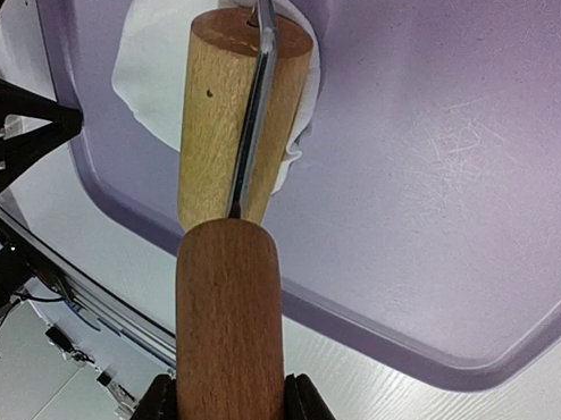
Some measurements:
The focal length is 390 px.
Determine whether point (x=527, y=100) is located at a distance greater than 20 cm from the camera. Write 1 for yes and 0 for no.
0
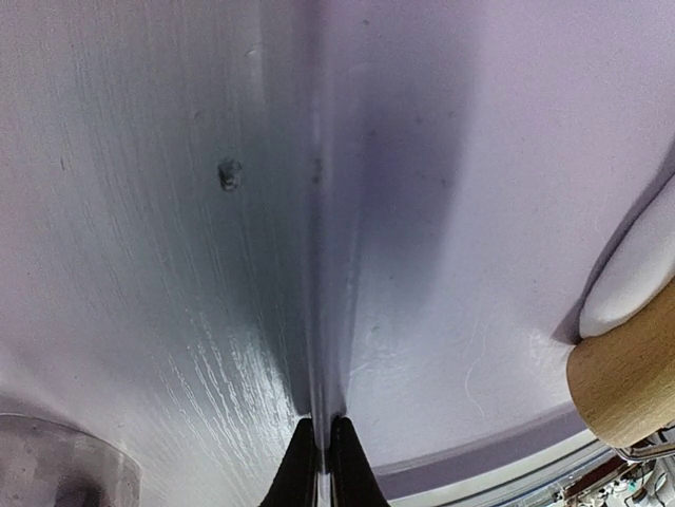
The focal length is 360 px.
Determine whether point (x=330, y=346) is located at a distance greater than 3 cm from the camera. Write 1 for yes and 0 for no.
1
